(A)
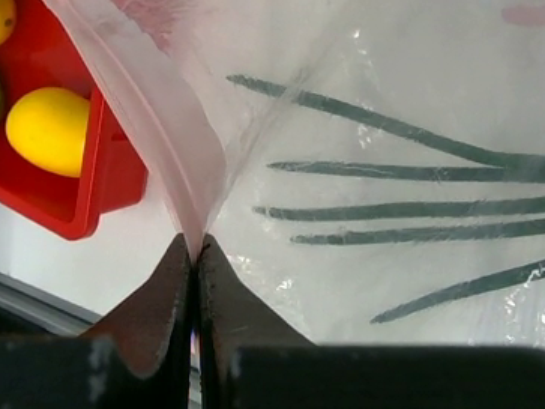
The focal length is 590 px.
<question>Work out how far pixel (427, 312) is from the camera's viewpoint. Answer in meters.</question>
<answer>0.37</answer>
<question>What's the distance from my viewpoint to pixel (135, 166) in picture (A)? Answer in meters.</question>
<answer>0.45</answer>
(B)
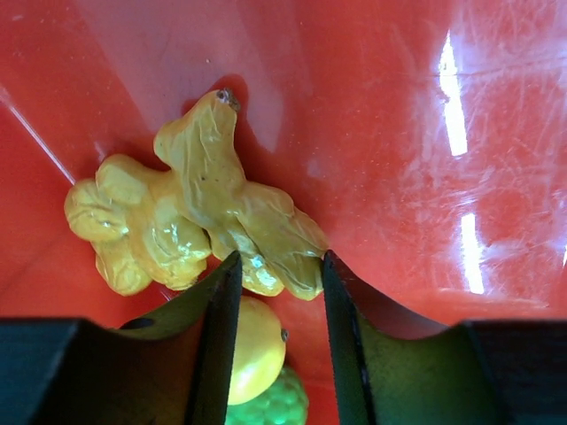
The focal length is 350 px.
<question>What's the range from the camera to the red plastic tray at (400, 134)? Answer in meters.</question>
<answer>0.11</answer>
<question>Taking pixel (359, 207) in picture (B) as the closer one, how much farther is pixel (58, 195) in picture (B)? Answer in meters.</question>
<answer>0.02</answer>
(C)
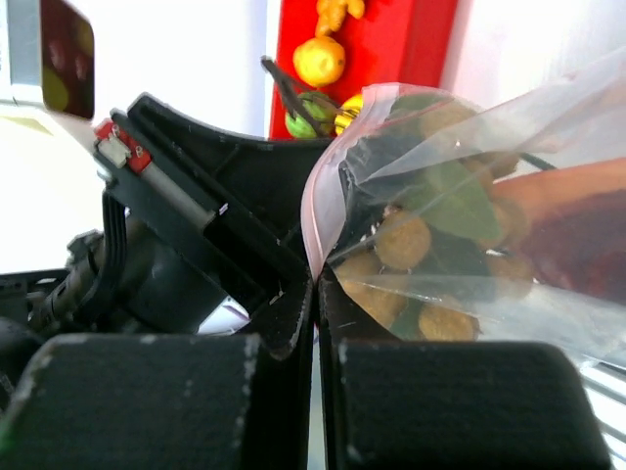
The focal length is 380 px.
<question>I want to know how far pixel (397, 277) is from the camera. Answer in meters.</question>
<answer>0.18</answer>
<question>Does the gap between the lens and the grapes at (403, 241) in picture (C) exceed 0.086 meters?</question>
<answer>yes</answer>
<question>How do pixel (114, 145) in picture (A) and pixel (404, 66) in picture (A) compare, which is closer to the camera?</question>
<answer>pixel (404, 66) in picture (A)</answer>
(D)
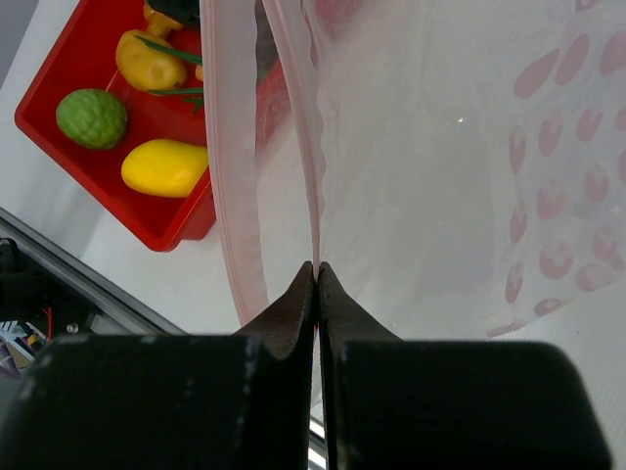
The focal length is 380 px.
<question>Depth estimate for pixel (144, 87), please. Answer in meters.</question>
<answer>0.45</answer>
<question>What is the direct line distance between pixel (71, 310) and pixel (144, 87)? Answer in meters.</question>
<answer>0.29</answer>
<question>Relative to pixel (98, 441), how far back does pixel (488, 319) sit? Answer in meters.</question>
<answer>0.32</answer>
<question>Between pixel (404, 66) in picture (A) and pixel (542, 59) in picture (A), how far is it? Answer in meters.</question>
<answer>0.07</answer>
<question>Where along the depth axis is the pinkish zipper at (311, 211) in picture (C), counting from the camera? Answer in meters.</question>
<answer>0.15</answer>
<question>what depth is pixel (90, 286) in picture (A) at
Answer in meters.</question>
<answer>0.52</answer>
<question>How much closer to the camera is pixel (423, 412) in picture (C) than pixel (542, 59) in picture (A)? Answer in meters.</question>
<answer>0.29</answer>
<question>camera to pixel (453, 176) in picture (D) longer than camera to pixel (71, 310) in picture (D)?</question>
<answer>no</answer>
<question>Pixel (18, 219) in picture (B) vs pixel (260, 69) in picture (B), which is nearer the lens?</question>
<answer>pixel (260, 69) in picture (B)</answer>
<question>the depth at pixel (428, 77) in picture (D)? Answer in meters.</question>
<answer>0.38</answer>
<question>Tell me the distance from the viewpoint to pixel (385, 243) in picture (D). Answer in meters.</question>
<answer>0.38</answer>
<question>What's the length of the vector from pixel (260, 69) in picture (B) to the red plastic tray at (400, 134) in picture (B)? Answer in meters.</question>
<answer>0.05</answer>
